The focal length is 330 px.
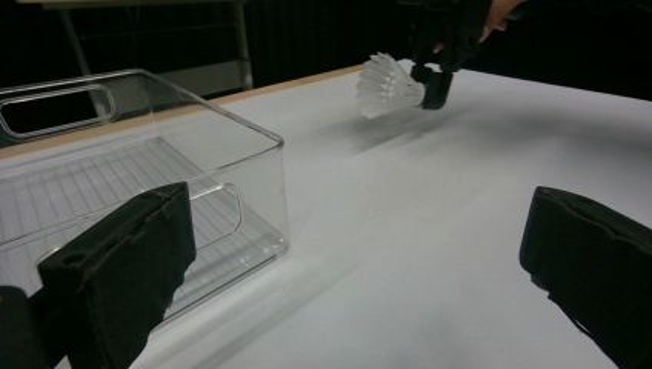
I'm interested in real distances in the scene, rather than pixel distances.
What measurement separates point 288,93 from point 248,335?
1.349 feet

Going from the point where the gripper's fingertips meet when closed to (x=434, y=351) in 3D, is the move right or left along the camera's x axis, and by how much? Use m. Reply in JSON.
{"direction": "right", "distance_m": 0.044}

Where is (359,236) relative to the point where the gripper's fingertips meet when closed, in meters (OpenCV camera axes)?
(0.014, 0.029, 0.125)

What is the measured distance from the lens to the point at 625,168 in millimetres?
322

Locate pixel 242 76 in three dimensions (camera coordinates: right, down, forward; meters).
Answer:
(-0.511, -0.661, 2.026)

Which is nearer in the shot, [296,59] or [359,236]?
[359,236]

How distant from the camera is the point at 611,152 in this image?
35.0 centimetres

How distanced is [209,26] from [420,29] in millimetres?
1989

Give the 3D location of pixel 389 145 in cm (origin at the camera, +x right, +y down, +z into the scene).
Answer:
(6.9, -4.3, 36.3)

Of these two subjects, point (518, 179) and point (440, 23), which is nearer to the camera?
point (518, 179)

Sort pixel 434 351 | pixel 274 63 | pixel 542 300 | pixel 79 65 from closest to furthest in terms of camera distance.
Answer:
pixel 434 351
pixel 542 300
pixel 79 65
pixel 274 63

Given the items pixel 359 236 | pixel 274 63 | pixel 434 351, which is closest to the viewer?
pixel 434 351

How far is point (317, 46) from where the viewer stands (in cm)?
239.2

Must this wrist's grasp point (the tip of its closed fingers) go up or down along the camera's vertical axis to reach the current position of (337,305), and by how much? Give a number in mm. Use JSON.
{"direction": "down", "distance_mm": 61}

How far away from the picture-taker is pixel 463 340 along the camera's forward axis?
16.9cm

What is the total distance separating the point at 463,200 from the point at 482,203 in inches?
0.56

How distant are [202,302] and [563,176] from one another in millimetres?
324

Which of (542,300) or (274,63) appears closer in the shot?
(542,300)

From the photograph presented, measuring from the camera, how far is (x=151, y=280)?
71 millimetres

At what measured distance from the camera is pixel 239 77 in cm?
202.3

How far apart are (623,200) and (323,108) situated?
0.34m

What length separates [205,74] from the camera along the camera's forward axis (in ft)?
6.20

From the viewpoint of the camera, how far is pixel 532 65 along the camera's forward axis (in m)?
0.63

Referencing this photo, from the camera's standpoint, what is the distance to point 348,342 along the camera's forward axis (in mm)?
170

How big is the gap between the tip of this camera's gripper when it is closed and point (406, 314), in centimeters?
10.1

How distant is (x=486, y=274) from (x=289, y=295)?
123mm

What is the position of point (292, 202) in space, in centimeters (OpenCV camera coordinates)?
(-2.7, 1.4, 27.4)
